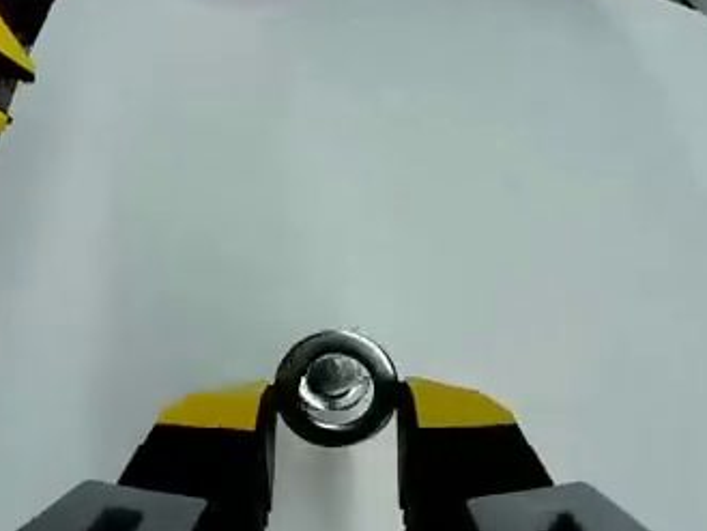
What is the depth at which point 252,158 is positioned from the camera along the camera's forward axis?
0.828ft

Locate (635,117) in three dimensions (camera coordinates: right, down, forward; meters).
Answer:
(0.257, -0.120, 0.337)

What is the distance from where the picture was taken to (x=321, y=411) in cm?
13.4

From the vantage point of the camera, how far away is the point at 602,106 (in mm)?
331

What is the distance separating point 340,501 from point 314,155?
19.0 cm

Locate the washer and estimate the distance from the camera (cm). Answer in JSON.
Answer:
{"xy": [336, 357], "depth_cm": 13.6}

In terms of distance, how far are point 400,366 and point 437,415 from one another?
0.423 feet

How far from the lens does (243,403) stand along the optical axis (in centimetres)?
10.0

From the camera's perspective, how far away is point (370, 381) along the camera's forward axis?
13.6cm

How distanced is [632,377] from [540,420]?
77 millimetres

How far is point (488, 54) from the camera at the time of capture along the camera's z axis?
32.6 cm

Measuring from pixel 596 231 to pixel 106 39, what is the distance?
37.6cm

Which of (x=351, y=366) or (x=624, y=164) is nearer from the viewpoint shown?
(x=351, y=366)

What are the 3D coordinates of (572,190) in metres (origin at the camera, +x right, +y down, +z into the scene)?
(0.154, -0.047, 0.288)

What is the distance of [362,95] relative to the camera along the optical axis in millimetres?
284

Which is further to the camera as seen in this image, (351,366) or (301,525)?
(301,525)

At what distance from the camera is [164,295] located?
0.706 feet

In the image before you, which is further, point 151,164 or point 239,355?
point 151,164
